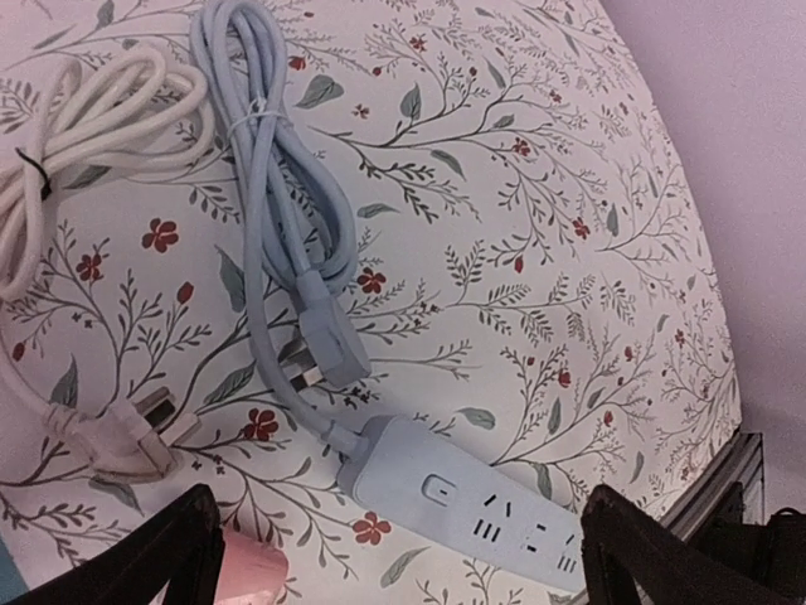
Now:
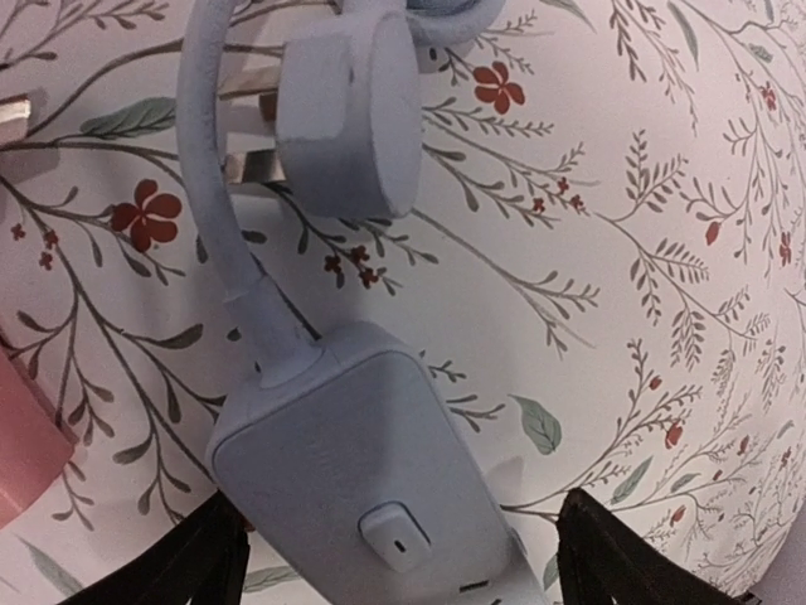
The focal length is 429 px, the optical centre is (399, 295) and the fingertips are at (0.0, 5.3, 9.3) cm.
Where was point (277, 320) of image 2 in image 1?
[347, 434]
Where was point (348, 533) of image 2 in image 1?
[420, 497]
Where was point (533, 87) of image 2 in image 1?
[386, 269]
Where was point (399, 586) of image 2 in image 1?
[454, 513]
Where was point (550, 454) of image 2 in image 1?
[494, 427]
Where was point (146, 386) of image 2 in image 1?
[298, 499]
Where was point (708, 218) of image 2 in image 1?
[512, 259]
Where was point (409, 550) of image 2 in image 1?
[448, 492]
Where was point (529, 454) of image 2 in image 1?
[482, 433]
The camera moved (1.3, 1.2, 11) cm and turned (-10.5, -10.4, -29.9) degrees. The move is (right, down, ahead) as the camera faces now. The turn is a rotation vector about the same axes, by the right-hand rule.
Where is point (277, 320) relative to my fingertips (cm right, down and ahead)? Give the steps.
Match in image 1: (347, 434)
Lens distortion: small
Without the rotation = (347, 434) rotated by (10.5, 10.4, 29.9) degrees = (383, 330)
Parallax in x = 383 - 277 = 106 px
Pixels from centre = 383 - 399 = -16 px
Depth = (focal length * move right - pixels from centre * move ahead) / parallax = (429 * 1.3 - (-16) * 11) / 106 = (557.7 - (-176)) / 106 = 733.7 / 106 = 6.9 cm
Right of the camera = (x - centre x) * depth / focal length = (277 - 399) * 6.9 / 429 = -2.0 cm
Down from the camera = (y - centre y) * depth / focal length = (320 - 295) * 6.9 / 429 = 0.4 cm
From the fingertips = (right, down, depth) - fingertips = (-2.0, 0.4, 6.9) - (0.0, 5.3, 9.3) = (-2.0, -4.9, -2.4) cm
If I closed now, would that point be between the fingertips? no
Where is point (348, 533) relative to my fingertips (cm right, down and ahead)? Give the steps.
Match in image 1: (420, 497)
Lens distortion: noticeable, but triangulation still works here
Without the rotation = (420, 497) rotated by (10.5, 10.4, 29.9) degrees = (413, 415)
Parallax in y = 415 - 533 = -118 px
Pixels from centre = 415 - 295 = 120 px
Depth = (focal length * move down - pixels from centre * move ahead) / parallax = (429 * 1.2 - 120 * 11) / (-118) = (514.8 - 1320) / (-118) = -805.2 / (-118) = 6.8 cm
Right of the camera ~ -0.9 cm
Down from the camera ~ 4.2 cm
From the fingertips = (right, down, depth) - fingertips = (-0.9, 4.2, 6.8) - (0.0, 5.3, 9.3) = (-0.9, -1.1, -2.5) cm
If I closed now, would that point be between the fingertips? no
